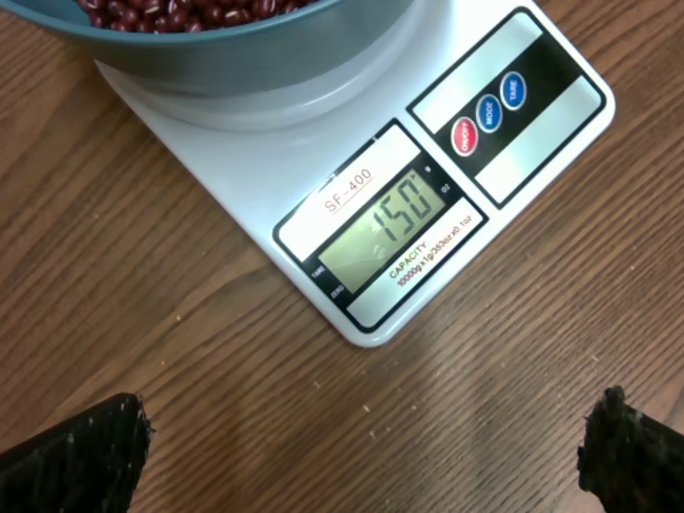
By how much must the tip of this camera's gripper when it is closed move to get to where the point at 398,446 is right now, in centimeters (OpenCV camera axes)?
(1.7, 4.3, 9.1)

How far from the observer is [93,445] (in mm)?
80

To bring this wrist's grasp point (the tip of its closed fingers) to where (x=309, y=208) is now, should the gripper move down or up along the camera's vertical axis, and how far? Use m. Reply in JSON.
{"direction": "up", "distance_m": 0.052}

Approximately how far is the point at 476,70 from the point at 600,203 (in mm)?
79

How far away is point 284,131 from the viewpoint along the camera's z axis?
0.593ft

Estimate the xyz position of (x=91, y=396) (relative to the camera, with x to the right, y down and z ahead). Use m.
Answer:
(-0.102, 0.058, 0.196)

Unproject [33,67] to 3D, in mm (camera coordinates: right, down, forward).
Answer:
(-140, -86, 219)

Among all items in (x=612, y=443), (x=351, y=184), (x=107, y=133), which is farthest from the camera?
(x=107, y=133)

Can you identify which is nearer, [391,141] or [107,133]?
[391,141]

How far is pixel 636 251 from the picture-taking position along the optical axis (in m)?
0.190

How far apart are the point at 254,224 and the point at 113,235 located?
70mm

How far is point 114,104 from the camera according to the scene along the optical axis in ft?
0.702

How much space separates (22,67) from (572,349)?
0.898 ft

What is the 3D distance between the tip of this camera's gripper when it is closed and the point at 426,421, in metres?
0.102

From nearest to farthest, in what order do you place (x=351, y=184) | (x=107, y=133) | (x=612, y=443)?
1. (x=612, y=443)
2. (x=351, y=184)
3. (x=107, y=133)

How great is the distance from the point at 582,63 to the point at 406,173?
88 millimetres

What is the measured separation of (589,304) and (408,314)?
80 millimetres

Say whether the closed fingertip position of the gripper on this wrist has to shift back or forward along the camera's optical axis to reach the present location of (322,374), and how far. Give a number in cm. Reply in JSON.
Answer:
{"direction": "forward", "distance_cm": 9.6}

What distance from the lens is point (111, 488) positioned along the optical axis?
0.283ft

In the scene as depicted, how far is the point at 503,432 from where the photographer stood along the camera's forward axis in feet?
0.604

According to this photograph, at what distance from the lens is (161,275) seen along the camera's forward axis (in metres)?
0.202

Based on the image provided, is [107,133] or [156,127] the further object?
[107,133]

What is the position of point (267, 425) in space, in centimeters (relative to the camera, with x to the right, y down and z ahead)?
(-3.0, 6.9, 19.0)

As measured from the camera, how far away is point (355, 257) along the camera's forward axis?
179 millimetres

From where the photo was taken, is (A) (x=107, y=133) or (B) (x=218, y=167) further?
(A) (x=107, y=133)

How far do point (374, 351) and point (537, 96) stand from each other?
4.90 inches

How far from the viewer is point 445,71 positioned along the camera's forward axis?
0.183 m
